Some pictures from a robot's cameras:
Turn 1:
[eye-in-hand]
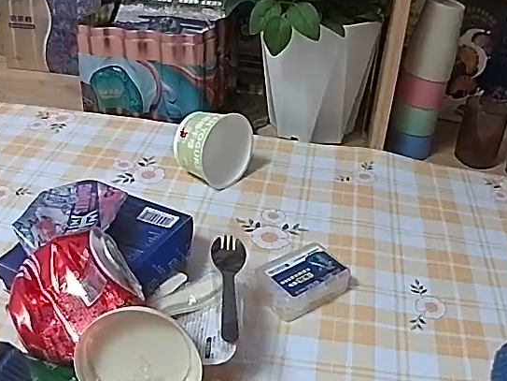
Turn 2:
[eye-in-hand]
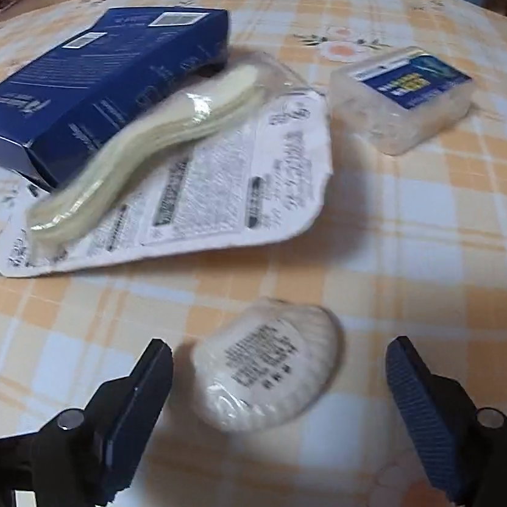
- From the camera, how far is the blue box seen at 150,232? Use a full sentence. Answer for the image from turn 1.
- The blue box seen at 150,232 is at a depth of 51.5 centimetres.
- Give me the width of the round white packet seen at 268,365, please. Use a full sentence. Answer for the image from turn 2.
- Edge to edge, the round white packet seen at 268,365 spans 3.7 centimetres.
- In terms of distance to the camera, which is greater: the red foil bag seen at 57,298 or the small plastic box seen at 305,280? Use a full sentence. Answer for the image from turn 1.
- Of the red foil bag seen at 57,298 and the small plastic box seen at 305,280, the more distant from the viewpoint is the small plastic box.
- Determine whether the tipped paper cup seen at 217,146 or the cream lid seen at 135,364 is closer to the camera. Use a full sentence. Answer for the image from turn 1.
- Of the tipped paper cup seen at 217,146 and the cream lid seen at 135,364, nearest the camera position is the cream lid.
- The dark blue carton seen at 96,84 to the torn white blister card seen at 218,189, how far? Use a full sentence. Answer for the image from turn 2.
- The distance of the dark blue carton seen at 96,84 from the torn white blister card seen at 218,189 is about 8.7 centimetres.
